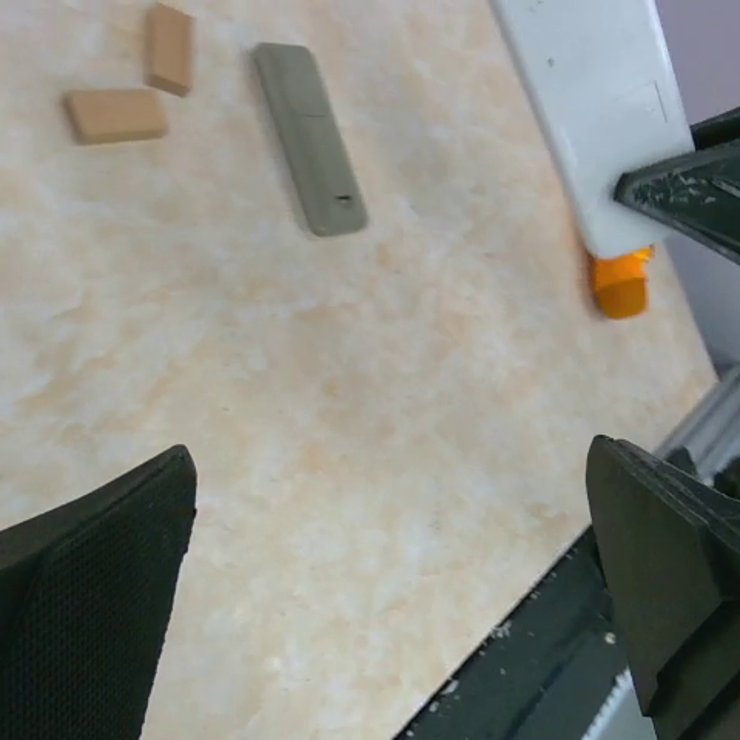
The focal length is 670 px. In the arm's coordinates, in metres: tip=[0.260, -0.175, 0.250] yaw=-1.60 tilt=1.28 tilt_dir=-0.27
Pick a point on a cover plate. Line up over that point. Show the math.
Cover plate: pixel (309, 137)
Going straight down, the gripper lands at: (108, 530)
Offset right in the picture: about 0.084 m
Offset up in the picture: about 0.253 m
Picture right, in the arm's axes = (cos(yaw), sin(yaw)) = (cos(-1.60), sin(-1.60)) = (-0.029, -1.000)
Picture up, in the arm's axes = (-sin(yaw), cos(yaw)) = (1.000, -0.029)
Move = offset right * picture right + offset up * picture up = 0.084 * (-0.029, -1.000) + 0.253 * (1.000, -0.029) = (0.251, -0.091) m
Target = tip + move = (0.260, -0.175) + (0.251, -0.091) = (0.511, -0.266) m
Length of the move = sqrt(0.251^2 + (-0.091)^2) = 0.267 m
Lined up before moving (within 0.02 m)? 0.267 >= 0.02, so no
